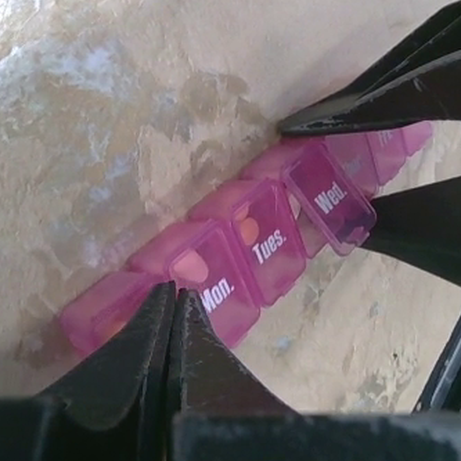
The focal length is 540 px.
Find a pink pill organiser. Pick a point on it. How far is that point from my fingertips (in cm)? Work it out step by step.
Where the fingertips would meet: pixel (175, 298), depth ≈ 14.8 cm
Pink pill organiser: pixel (256, 211), depth ≈ 18.0 cm
Forward = object depth − fingertip depth = 18.0 − 14.8 = 3.2 cm
Right of the fingertips ≈ 2.5 cm
Down from the fingertips ≈ -2.4 cm
Distance = √(forward² + right² + down²) = √(3.2² + 2.5² + (-2.4)²) = 4.7 cm
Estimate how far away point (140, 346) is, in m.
0.098
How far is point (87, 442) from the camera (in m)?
0.042
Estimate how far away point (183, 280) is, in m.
0.161
